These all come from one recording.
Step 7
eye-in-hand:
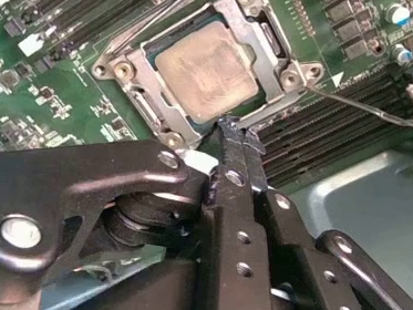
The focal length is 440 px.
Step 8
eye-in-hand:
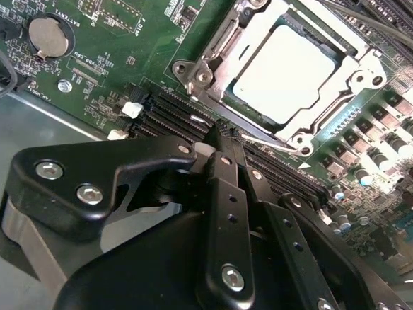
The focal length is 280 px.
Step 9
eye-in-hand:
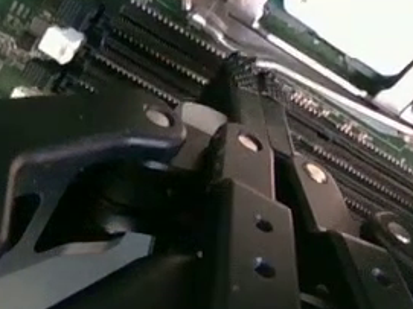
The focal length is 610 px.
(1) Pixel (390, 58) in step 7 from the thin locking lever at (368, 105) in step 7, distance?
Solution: Somewhere around 0.025 m.
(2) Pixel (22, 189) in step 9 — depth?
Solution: Approximately 0.086 m.
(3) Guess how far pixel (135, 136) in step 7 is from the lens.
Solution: About 0.245 m.
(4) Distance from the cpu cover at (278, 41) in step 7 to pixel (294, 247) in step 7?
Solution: ~0.140 m
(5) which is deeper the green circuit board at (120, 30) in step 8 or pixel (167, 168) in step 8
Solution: Farther: the green circuit board at (120, 30) in step 8
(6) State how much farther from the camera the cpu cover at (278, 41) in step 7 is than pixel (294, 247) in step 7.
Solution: Depth difference is 0.117 m.
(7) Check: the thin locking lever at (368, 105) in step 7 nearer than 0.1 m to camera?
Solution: no
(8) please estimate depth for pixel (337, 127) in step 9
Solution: About 0.178 m.
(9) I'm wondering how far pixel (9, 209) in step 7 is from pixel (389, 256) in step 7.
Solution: About 0.177 m apart.
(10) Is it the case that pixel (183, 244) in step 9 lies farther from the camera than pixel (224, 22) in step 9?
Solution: no
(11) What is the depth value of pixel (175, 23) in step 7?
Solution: I'd estimate 0.212 m.
